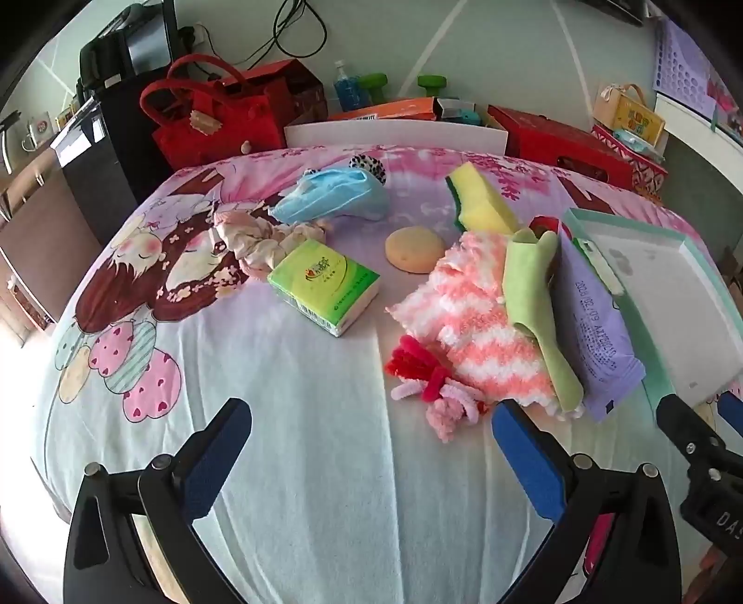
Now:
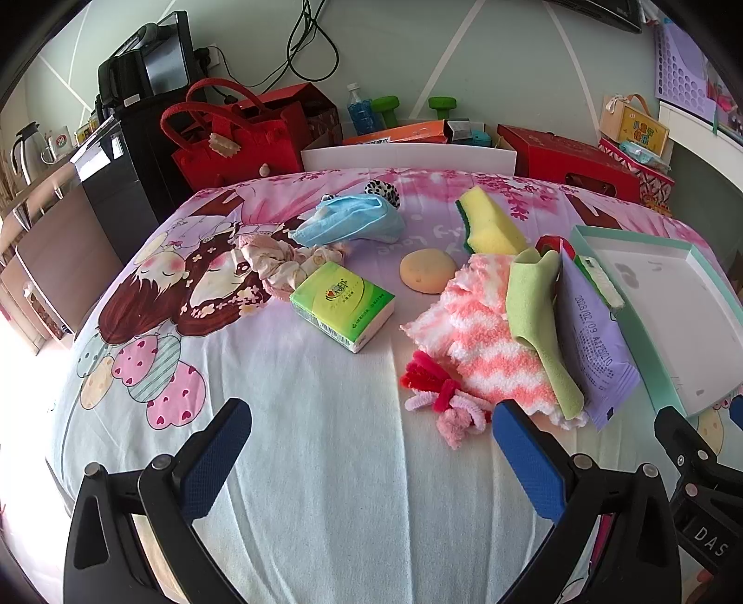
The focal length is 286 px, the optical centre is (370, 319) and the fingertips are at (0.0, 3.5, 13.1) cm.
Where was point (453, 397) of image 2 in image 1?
[444, 386]
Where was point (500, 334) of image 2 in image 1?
[494, 319]
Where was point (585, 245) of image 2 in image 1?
[580, 228]
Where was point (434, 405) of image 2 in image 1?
[423, 395]
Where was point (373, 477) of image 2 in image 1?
[358, 472]
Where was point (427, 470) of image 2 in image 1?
[416, 464]
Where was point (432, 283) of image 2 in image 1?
[419, 262]
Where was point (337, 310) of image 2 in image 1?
[318, 290]
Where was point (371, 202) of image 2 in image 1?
[356, 175]
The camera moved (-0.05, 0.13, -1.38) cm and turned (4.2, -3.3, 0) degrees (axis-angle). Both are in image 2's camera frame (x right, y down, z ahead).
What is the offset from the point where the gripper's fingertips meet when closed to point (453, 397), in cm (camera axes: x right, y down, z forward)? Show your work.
In image 1: (444, 386)
Lens distortion: too large to triangulate
Depth by eye ≈ 14.7 cm
Right of the camera ≈ 4.6 cm
Down from the camera ≈ 4.3 cm
Offset = (right, down, depth) - fingertips = (4.6, 4.3, 14.7) - (0.0, 3.5, 13.1) = (4.6, 0.8, 1.6) cm
Between the fingers? maybe
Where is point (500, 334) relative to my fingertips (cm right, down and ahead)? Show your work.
In image 1: (494, 319)
Lens distortion: too large to triangulate
Depth by eye ≈ 14.7 cm
Right of the camera ≈ 7.2 cm
Down from the camera ≈ 0.8 cm
Offset = (right, down, depth) - fingertips = (7.2, 0.8, 14.7) - (0.0, 3.5, 13.1) = (7.2, -2.7, 1.6) cm
Between the fingers? no
